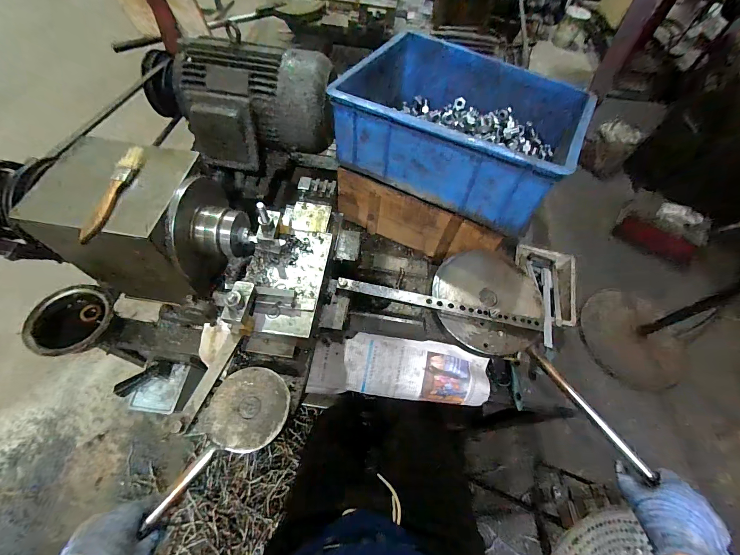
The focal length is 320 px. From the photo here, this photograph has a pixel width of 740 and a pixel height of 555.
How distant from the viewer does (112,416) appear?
118.5 cm

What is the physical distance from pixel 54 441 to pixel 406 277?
4.759 ft

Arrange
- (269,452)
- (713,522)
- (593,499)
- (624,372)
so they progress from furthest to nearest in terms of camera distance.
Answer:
(624,372) > (269,452) > (593,499) > (713,522)

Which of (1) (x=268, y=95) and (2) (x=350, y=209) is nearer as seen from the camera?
(1) (x=268, y=95)

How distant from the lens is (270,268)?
47.1 cm

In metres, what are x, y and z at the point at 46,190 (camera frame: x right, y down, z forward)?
(-0.401, -0.108, 0.391)

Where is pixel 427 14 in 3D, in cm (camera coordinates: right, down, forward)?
(19.6, -90.0, 108.0)

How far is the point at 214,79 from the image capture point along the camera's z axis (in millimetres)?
589

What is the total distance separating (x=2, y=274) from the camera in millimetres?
1336

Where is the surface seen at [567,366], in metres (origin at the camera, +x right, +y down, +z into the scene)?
(1.016, 0.458, 1.620)

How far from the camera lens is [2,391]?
1.343m

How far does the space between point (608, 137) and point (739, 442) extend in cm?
169.0

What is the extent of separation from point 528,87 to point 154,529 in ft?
3.025

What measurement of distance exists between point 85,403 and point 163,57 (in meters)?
1.266

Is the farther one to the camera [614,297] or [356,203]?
[614,297]

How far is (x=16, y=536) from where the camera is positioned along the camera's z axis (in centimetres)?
100.3

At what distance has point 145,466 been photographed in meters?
1.096

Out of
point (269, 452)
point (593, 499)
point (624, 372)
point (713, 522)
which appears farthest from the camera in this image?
point (624, 372)

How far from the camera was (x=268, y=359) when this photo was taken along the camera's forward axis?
45.6 cm

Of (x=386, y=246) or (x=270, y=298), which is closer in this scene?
(x=270, y=298)

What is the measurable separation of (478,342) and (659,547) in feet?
1.012

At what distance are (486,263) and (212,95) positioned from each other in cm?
58.0

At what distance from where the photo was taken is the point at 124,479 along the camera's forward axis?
3.515ft
